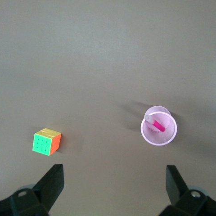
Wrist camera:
Input: After going 20 centimetres forward, am I still short of the pink cup @ x=158, y=126? True or false?
Output: true
Input: Identify whether the pink cup @ x=158, y=126 is left or right of the gripper in the image.
Output: right
